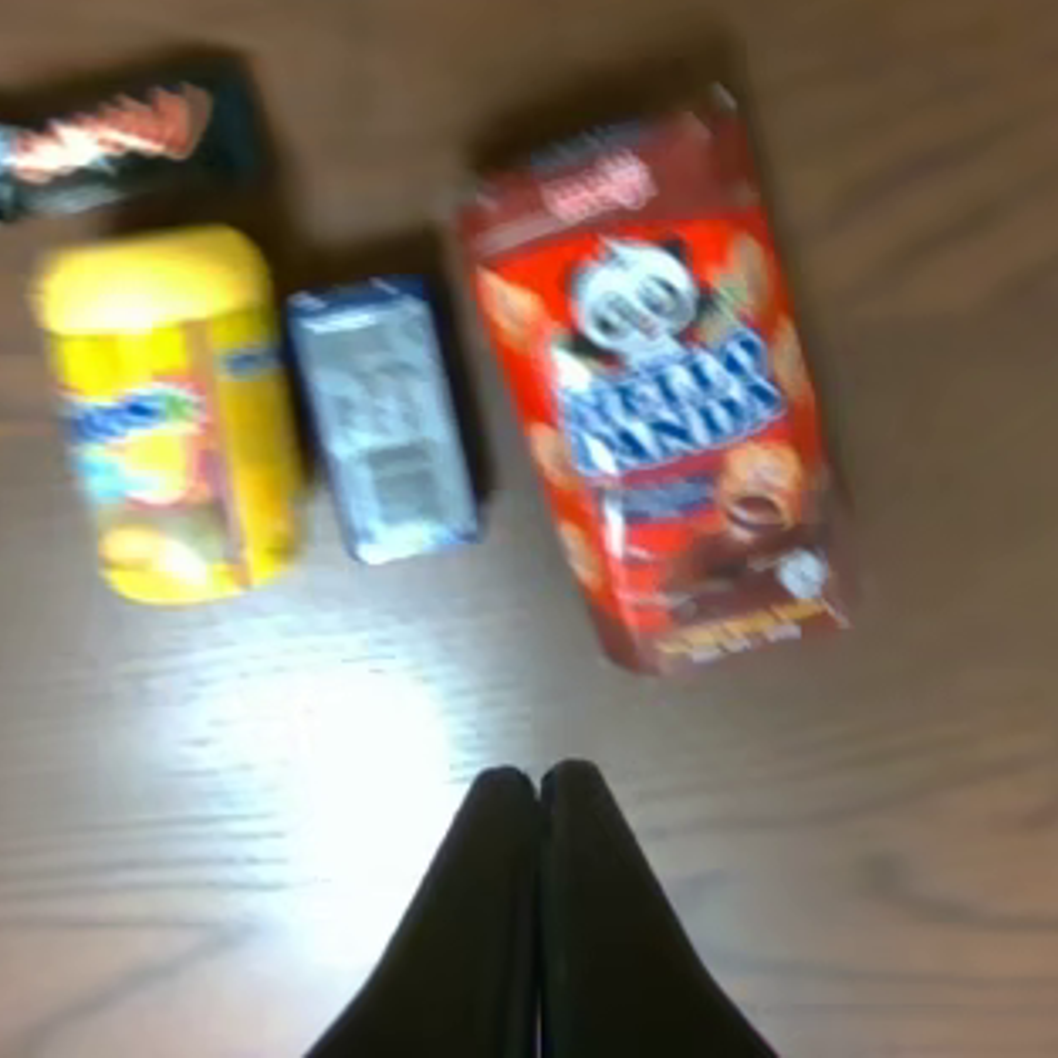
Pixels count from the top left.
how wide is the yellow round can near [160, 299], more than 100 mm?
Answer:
No.
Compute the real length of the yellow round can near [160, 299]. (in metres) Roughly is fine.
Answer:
About 0.09 m.
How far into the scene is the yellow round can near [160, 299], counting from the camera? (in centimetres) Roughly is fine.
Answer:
About 27 cm.
